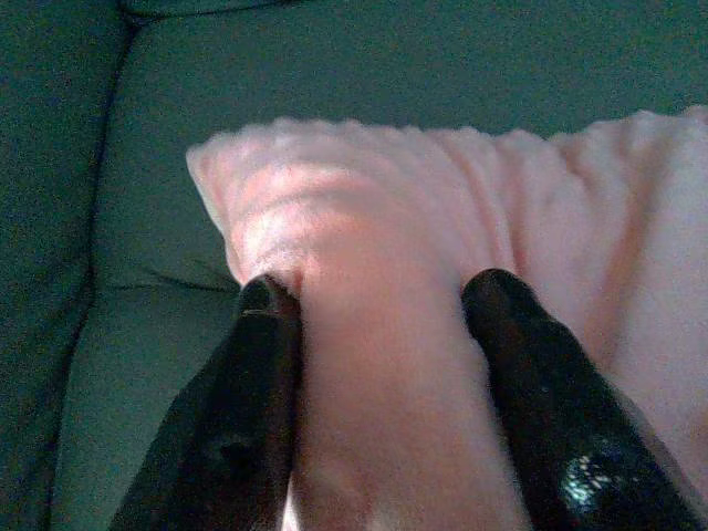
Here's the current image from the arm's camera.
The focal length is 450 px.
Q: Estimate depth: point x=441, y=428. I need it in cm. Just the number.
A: 6.6
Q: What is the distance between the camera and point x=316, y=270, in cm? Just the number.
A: 8.7
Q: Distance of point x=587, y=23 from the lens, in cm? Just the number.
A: 29.9
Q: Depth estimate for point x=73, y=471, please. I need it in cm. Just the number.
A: 23.1
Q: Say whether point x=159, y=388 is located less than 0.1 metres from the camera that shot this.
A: No
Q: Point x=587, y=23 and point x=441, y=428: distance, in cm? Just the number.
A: 33.1
